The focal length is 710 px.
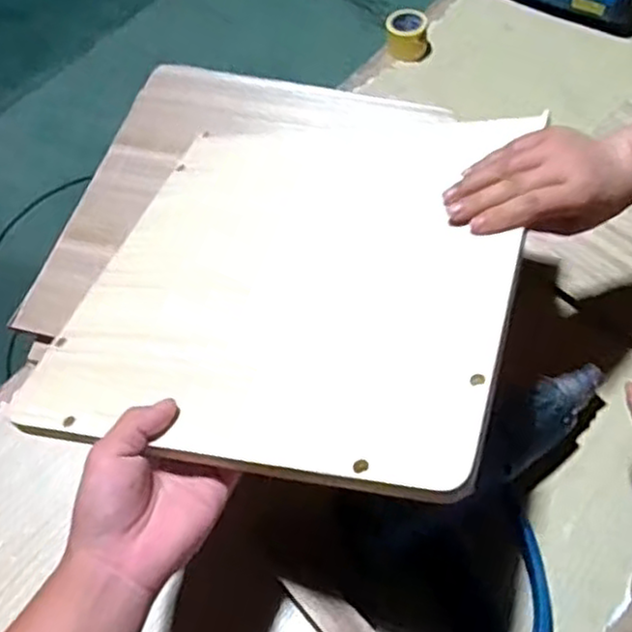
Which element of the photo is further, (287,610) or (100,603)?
(287,610)

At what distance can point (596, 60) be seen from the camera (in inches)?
34.96

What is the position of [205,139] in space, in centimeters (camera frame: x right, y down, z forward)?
(-11.4, -18.1, 72.7)

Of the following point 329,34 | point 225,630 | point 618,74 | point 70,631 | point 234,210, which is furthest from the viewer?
point 329,34

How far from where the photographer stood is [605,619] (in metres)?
0.566

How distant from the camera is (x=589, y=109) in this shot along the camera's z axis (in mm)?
839

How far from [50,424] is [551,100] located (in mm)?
680

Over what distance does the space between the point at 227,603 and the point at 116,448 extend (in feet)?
0.696

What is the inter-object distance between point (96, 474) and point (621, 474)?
453mm

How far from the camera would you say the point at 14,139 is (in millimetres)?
2231

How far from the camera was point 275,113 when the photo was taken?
2.466 feet

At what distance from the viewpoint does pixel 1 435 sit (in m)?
0.680

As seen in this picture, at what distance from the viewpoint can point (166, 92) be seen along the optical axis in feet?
2.616

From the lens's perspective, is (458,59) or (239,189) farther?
(458,59)

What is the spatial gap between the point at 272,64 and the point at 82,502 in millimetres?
2344

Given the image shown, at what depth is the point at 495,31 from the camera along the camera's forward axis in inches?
36.59

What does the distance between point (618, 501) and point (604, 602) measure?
3.50 inches

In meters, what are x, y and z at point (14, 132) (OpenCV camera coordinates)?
(-0.955, -0.579, 2.244)

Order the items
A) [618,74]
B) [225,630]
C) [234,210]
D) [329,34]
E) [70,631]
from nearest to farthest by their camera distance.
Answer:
[70,631]
[225,630]
[234,210]
[618,74]
[329,34]

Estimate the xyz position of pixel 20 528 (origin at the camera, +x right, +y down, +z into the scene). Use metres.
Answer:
(-0.264, 0.189, 0.634)

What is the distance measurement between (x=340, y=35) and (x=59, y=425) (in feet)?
7.590

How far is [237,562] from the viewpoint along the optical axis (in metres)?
0.600

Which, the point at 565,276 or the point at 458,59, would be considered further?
the point at 458,59
